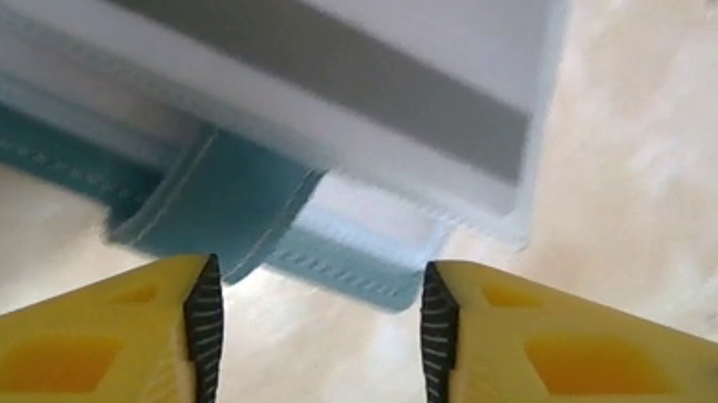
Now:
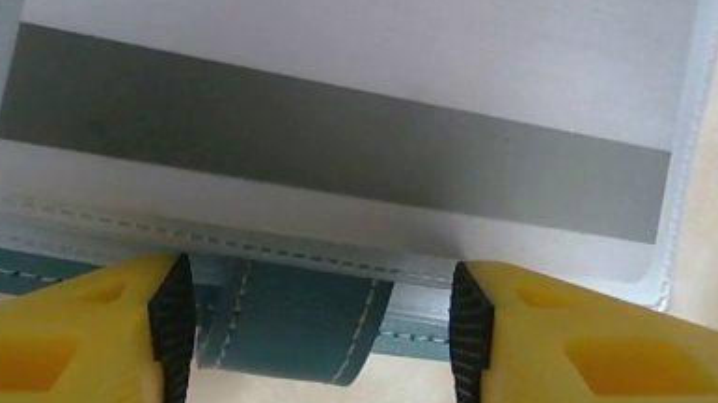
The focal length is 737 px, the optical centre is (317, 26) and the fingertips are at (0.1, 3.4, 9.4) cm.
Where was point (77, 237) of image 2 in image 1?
[52, 74]
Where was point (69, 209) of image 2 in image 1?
[63, 40]
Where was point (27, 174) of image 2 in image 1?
out of view
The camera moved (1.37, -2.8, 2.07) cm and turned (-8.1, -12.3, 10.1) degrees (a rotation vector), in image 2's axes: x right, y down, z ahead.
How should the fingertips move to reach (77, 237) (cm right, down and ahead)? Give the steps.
Same point in image 1: (52, 74)
Lens distortion: small
Corrected for the turn = (52, 74) rotated by (8.1, 12.3, -10.1) degrees = (223, 0)
Parallax in y = 0 - 237 = -237 px
Pixels from centre = 0 - 26 = -26 px
Depth = (focal length × move down - pixels from centre × move ahead) / parallax = (737 × (-2.8) - (-26) × 2.07) / (-237) = (-2063.6 - (-53.82)) / (-237) = -2009.78 / (-237) = 8.5 cm
Right of the camera = (x - centre x) × depth / focal length = (77 - 317) × 8.5 / 737 = -2.8 cm
Down from the camera = (y - centre y) × depth / focal length = (237 - 26) × 8.5 / 737 = 2.4 cm
From the fingertips = (right, down, depth) - fingertips = (-2.8, 2.4, 8.5) - (0.1, 3.4, 9.4) = (-2.9, -1.0, -0.9) cm
Between the fingers? maybe
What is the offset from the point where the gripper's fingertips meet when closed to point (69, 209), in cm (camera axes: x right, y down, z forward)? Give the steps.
Same point in image 1: (63, 40)
Lens distortion: small
Corrected for the turn = (63, 40) rotated by (8.1, 12.3, -10.1) degrees = (226, -34)
Parallax in y = -34 - 209 = -243 px
Pixels from centre = -34 - 26 = -60 px
Depth = (focal length × move down - pixels from centre × move ahead) / parallax = (737 × (-2.8) - (-60) × 2.07) / (-243) = (-2063.6 - (-124.2)) / (-243) = -1939.4 / (-243) = 8.0 cm
Right of the camera = (x - centre x) × depth / focal length = (69 - 317) × 8.0 / 737 = -2.7 cm
Down from the camera = (y - centre y) × depth / focal length = (209 - 26) × 8.0 / 737 = 2.0 cm
From the fingertips = (right, down, depth) - fingertips = (-2.7, 2.0, 8.0) - (0.1, 3.4, 9.4) = (-2.8, -1.4, -1.4) cm
Between the fingers? no
